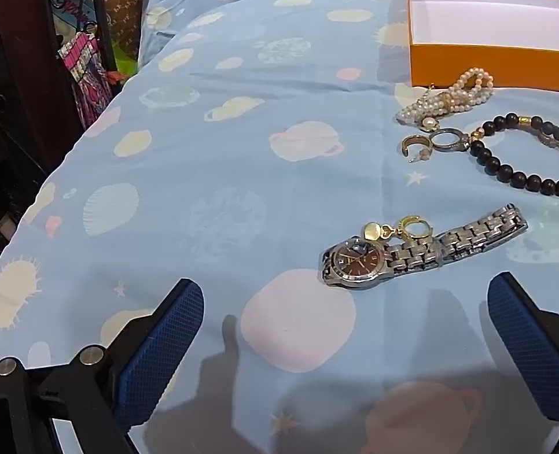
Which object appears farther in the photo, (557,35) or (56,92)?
(56,92)

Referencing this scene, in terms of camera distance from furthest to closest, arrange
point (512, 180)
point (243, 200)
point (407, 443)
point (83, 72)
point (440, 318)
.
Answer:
point (83, 72) → point (243, 200) → point (512, 180) → point (440, 318) → point (407, 443)

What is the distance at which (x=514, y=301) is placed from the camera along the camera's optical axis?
8.6cm

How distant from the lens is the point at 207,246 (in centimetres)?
18.1

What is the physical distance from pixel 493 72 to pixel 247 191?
0.174 m

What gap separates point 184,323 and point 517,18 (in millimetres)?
383

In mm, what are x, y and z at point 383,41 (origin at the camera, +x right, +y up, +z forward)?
(87, 160, 270)

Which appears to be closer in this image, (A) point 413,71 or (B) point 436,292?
(B) point 436,292

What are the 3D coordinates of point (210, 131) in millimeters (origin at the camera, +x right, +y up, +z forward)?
(-51, 67, 247)

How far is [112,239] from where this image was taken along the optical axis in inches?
8.05

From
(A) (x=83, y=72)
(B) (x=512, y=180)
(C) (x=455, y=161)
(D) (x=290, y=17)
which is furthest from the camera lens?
(A) (x=83, y=72)

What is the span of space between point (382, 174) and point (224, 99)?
15.6 cm

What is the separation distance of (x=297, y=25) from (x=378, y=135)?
216 millimetres

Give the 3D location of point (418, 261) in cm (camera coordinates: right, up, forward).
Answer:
(5.7, -1.5, 14.0)

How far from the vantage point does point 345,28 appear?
0.995 ft

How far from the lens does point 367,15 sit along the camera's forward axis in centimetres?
31.3

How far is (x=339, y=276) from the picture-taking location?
0.145 metres

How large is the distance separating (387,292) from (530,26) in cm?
30.5

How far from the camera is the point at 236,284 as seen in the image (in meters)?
0.162

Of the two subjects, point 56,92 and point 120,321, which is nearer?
point 120,321

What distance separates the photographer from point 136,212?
21.3 cm

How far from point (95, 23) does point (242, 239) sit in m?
0.520

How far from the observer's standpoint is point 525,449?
0.269ft
